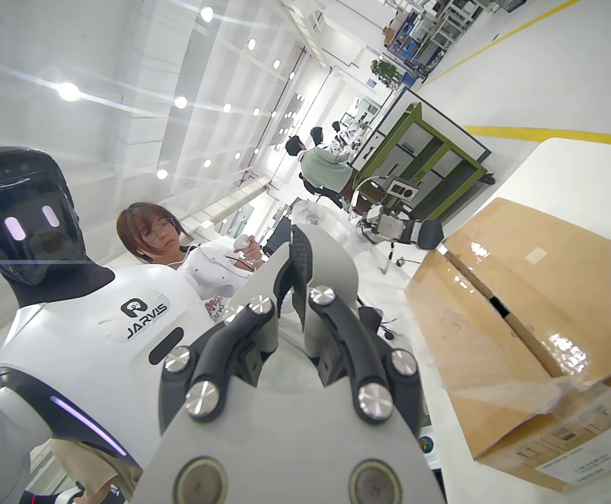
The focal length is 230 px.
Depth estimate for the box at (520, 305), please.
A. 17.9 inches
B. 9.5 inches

B.

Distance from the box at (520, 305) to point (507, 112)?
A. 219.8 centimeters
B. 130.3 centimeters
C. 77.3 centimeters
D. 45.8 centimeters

A.

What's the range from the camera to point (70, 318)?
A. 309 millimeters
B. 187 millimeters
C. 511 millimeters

A.

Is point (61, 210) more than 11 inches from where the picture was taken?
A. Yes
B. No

A.

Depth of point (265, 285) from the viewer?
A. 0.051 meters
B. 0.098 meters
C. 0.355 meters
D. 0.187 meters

B.

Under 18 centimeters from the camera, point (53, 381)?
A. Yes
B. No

B.

